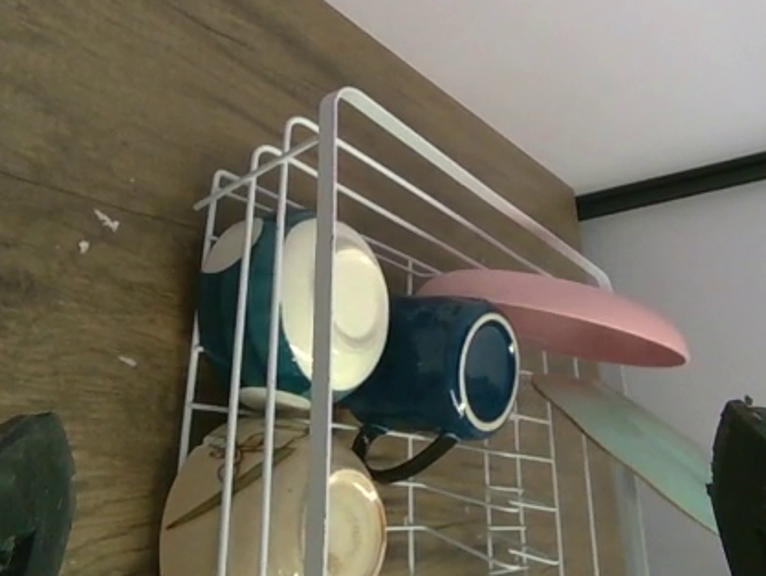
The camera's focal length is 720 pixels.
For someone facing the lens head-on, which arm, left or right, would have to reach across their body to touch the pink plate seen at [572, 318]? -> right
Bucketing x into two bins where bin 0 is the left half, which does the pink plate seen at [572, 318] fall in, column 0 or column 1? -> column 1
